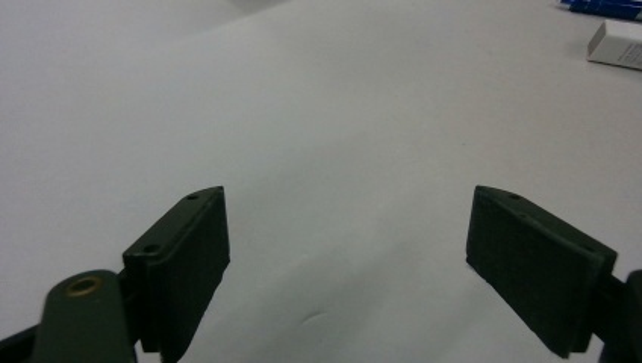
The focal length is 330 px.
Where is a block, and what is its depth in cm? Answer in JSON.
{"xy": [617, 43], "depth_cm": 21.5}
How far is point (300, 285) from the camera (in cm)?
13.2
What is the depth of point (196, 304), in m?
0.075
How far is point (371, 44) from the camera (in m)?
0.231
